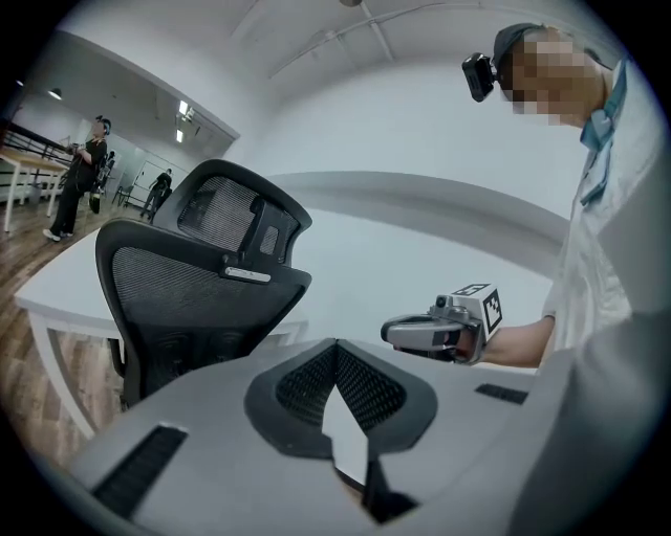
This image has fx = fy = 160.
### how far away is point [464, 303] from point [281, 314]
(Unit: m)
0.474 meters

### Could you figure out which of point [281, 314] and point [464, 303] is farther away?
Point [281, 314]

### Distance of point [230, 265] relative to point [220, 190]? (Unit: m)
0.128 meters

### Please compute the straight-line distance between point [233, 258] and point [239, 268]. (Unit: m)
0.021 meters

